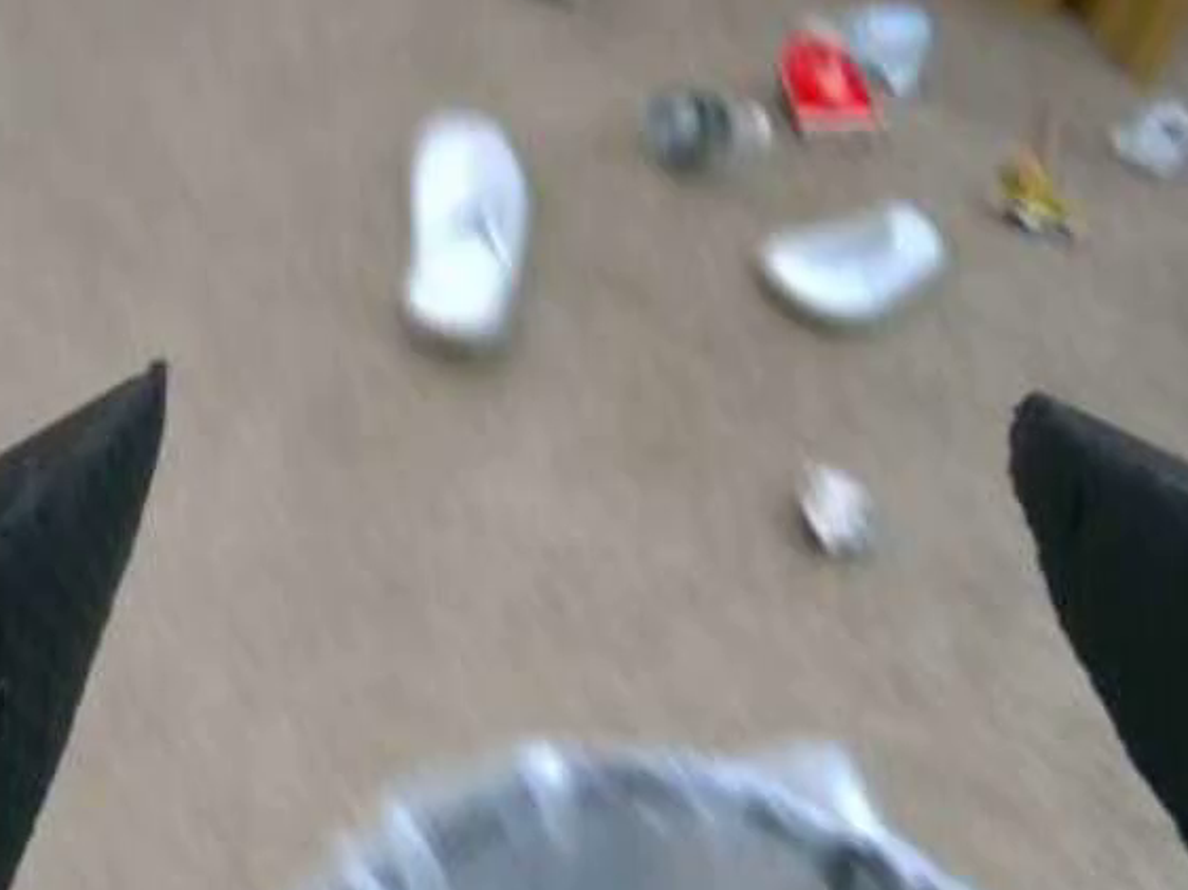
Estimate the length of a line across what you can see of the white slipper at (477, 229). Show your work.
Physical size ~ 9.9 cm
Endpoints: (413, 226), (527, 233)
Apparent size = sqrt((527 - 413)**2 + (233 - 226)**2) = 114 px
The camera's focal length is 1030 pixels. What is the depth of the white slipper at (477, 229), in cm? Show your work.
Distance = focal length * physical size / apparent size = 1030 * 9.9 / 114 = 89.4 cm
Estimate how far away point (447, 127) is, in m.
1.023
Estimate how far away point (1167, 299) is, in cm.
118.3
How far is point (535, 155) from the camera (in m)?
1.030
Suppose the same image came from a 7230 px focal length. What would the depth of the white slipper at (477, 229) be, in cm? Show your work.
Distance = focal length * physical size / apparent size = 7230 * 9.9 / 114 = 627.9 cm
